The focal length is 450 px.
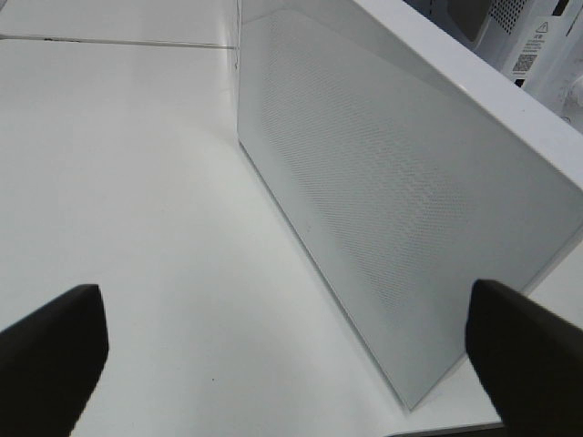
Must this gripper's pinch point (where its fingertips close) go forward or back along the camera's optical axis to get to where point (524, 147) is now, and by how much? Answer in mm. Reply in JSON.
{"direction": "forward", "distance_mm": 71}

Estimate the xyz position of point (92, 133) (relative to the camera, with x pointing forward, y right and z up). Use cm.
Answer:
(52.6, -22.9, 7.6)

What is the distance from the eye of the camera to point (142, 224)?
444 millimetres

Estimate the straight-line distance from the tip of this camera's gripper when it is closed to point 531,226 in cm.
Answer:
13.3

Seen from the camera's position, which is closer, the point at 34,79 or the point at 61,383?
the point at 61,383

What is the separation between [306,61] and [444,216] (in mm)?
161

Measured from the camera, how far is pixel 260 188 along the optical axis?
0.492m

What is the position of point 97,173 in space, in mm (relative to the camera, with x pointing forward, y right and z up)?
(485, -206, 27)

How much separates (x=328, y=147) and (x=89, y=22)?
0.536 meters

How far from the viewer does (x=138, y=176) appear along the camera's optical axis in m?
0.487

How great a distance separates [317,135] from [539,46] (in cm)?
27.5

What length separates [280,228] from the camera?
1.498 feet

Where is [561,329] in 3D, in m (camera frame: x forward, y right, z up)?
(0.092, 0.055, -0.026)

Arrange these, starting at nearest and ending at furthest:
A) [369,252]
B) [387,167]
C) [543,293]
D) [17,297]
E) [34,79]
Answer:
[387,167]
[369,252]
[17,297]
[543,293]
[34,79]

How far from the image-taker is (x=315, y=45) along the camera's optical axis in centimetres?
32.0

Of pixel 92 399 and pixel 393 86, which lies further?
pixel 92 399

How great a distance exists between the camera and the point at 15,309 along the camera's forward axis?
1.226 ft

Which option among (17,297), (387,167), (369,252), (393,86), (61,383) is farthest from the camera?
(17,297)

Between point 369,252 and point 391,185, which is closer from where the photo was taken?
point 391,185

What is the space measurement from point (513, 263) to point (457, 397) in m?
0.195

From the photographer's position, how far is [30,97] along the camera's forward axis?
55.9 centimetres

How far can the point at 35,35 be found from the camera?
0.654 metres

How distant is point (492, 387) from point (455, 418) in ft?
0.911

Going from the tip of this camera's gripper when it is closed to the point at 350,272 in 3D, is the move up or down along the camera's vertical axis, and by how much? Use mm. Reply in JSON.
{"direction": "down", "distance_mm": 29}

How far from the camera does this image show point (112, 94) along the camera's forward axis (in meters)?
0.580

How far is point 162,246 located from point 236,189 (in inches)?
4.01

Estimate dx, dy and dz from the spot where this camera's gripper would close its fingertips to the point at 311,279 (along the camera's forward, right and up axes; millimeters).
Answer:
(298, 20, -44)
